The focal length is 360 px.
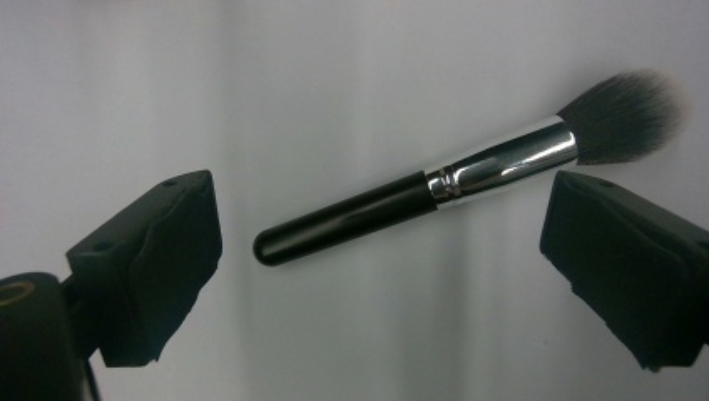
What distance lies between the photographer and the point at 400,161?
0.505 ft

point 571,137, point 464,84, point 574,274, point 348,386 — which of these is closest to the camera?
point 574,274

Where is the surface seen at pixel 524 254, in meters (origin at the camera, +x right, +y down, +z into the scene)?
(0.070, 0.022, 0.149)

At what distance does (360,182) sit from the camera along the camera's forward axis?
0.519 ft

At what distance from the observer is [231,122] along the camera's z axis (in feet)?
0.54

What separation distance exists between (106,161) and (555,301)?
21.8cm

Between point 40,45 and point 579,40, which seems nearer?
point 579,40

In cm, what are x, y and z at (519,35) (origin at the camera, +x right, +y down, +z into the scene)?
(6.4, -6.4, 14.0)

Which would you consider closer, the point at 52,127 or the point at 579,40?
the point at 579,40

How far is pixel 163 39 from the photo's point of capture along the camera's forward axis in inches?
6.54

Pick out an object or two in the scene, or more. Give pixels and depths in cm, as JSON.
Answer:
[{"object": "brush", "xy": [393, 204], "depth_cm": 14.2}]

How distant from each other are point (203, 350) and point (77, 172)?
0.11 meters

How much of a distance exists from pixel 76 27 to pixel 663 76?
0.832ft

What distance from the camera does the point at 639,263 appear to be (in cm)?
5.9

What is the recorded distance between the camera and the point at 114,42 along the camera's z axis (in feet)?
0.56

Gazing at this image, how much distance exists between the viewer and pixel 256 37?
0.16 m

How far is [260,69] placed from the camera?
16.0 centimetres

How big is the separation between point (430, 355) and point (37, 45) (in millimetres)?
240
